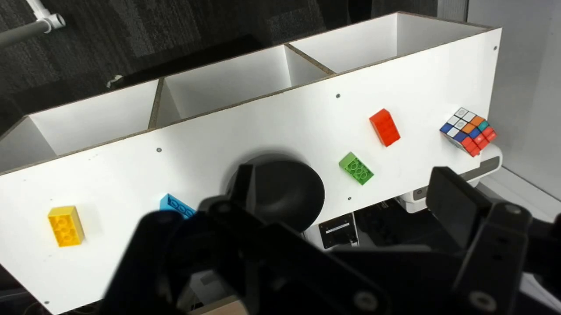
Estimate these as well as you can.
Q: Not the pixel distance, the real one: how far is the black bowl seen at 304,183 from the white shelf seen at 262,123? Answer in centimeters. Tell me briefly.
A: approx 12.4 centimeters
Q: Quick question, how long is the yellow brick seen at 65,225? Answer in centimeters. Tell me briefly.
A: around 6.5 centimeters
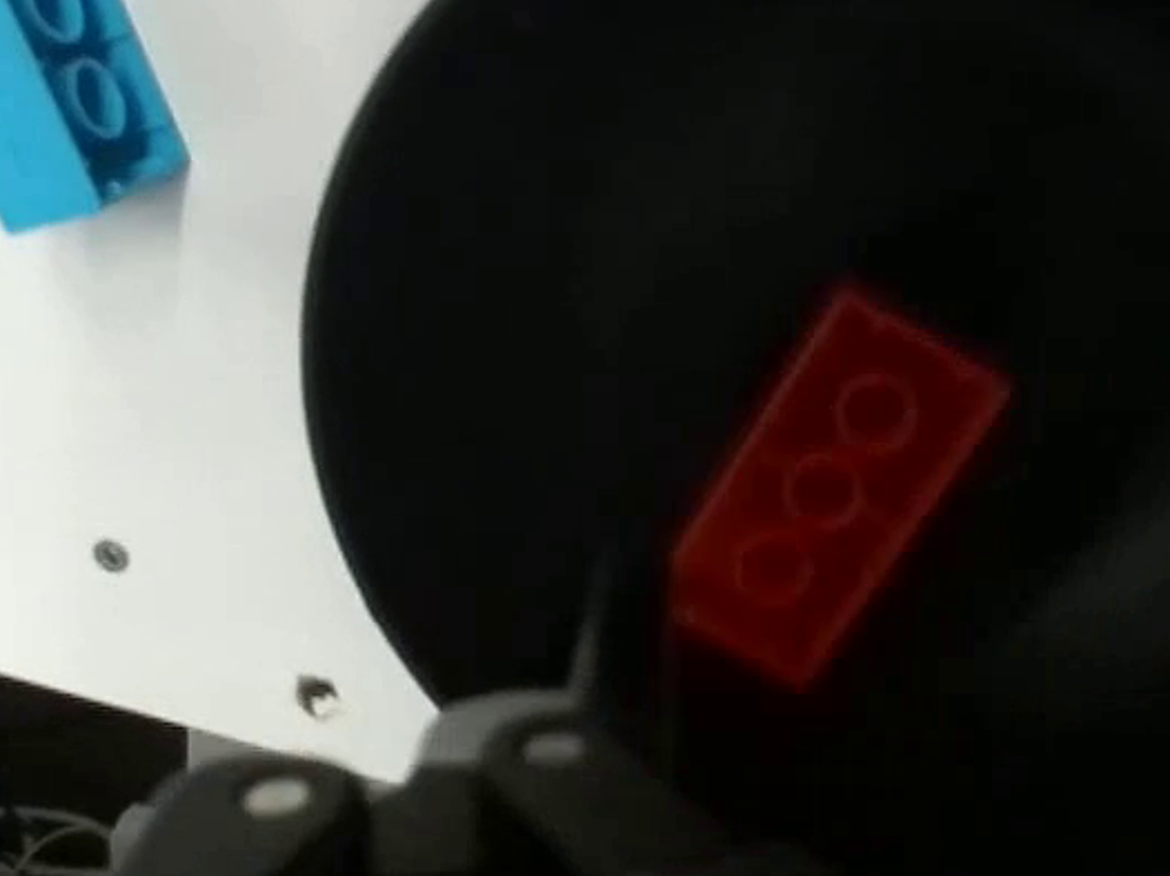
Q: Quick question, how long is the red rectangular plastic LEGO brick? Answer in centimeters. Tell me briefly.
A: around 6.4 centimeters
